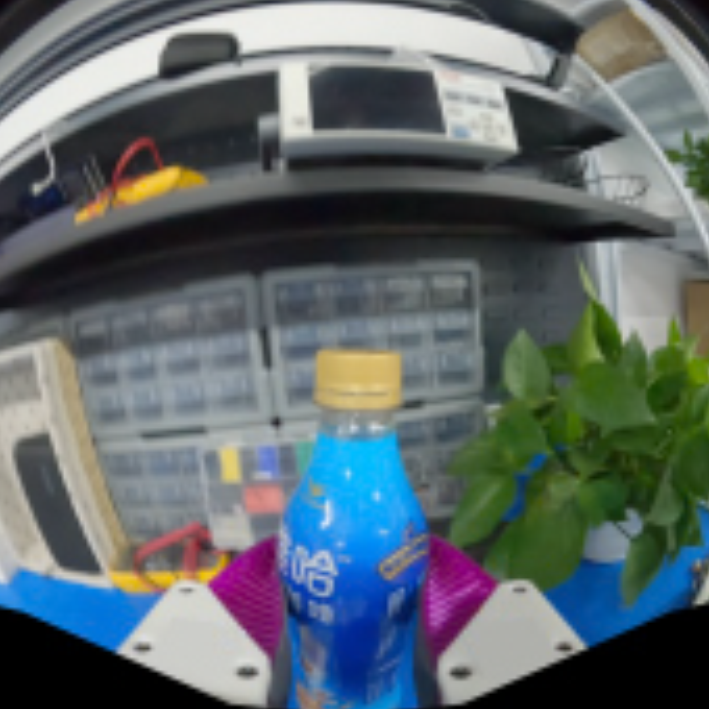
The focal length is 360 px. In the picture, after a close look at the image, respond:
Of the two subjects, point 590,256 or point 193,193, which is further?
point 590,256

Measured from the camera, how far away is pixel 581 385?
27.9cm

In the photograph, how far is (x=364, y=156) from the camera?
294 mm

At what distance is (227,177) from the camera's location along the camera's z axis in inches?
21.46

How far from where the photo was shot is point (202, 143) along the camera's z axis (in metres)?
0.521

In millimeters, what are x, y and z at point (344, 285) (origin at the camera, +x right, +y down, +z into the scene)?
(-13, -85, 444)

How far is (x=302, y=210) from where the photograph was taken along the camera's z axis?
0.367 m

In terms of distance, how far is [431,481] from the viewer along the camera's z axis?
1.637ft

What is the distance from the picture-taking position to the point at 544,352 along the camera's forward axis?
445 millimetres

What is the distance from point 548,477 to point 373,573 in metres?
0.246

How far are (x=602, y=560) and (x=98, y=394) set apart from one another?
0.720 m

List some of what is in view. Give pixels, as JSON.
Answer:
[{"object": "dark shelf", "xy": [298, 214]}]

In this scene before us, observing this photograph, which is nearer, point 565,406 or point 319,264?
point 565,406

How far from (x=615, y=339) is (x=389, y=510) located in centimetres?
37.9

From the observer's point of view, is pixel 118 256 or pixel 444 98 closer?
pixel 444 98

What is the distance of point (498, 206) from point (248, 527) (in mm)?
489

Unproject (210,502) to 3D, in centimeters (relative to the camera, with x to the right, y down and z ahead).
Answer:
(-17.7, 17.9, 39.5)

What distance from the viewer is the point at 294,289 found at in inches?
17.07
